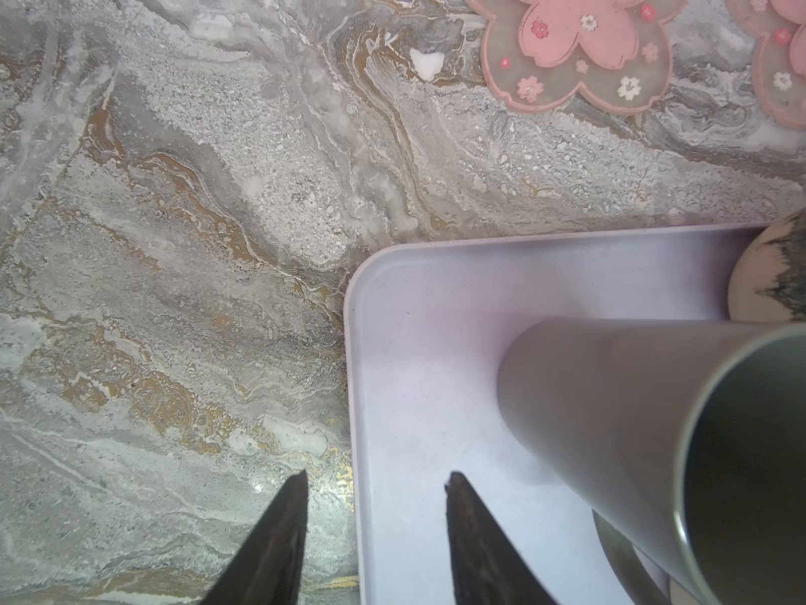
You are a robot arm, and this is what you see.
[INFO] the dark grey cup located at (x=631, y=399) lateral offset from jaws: 7.9 centimetres to the right.
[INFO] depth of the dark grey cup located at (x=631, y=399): 10.4 centimetres.
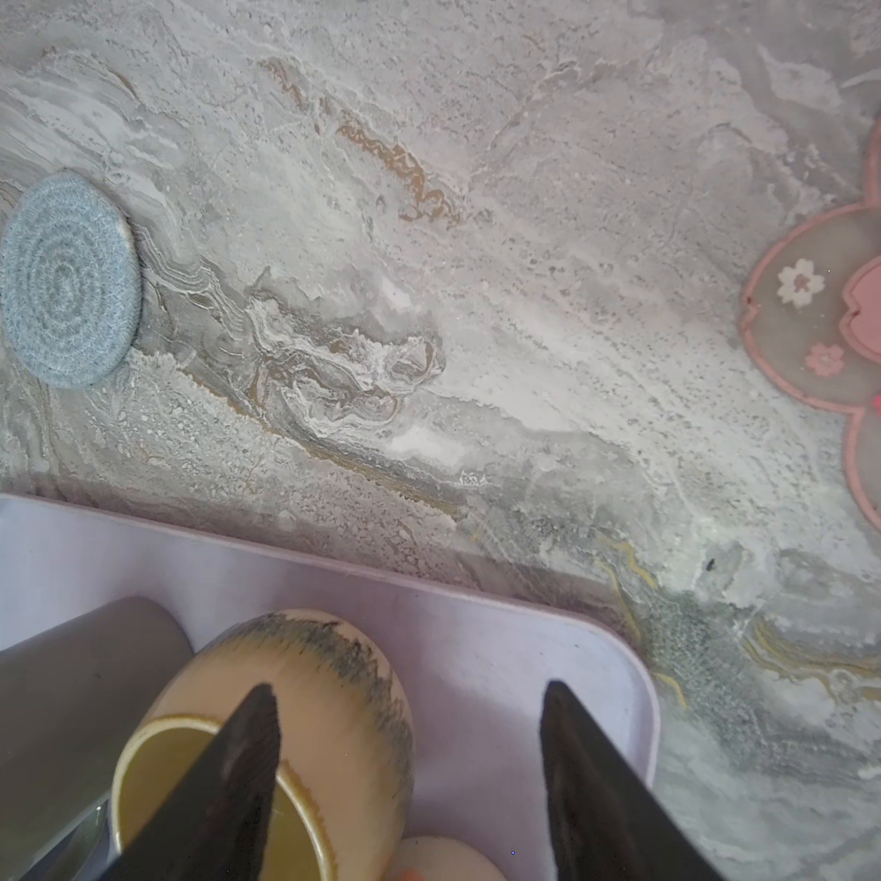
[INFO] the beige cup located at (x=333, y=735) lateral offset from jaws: 2.2 centimetres to the left.
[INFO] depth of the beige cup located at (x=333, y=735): 16.1 centimetres.
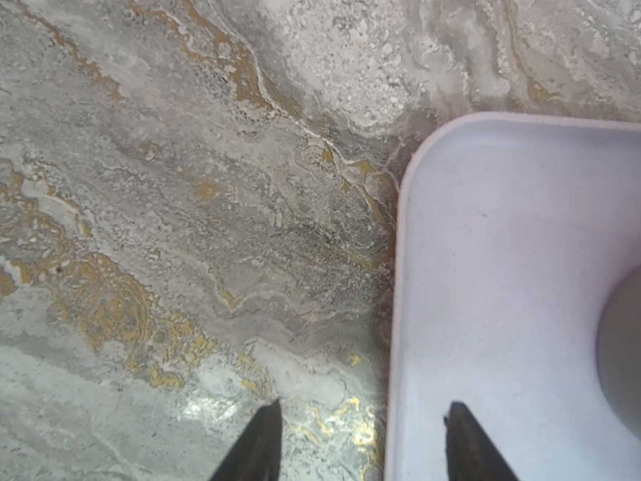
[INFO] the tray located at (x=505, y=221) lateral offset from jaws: 5.8 centimetres to the right.
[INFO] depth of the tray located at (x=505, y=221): 15.5 centimetres.
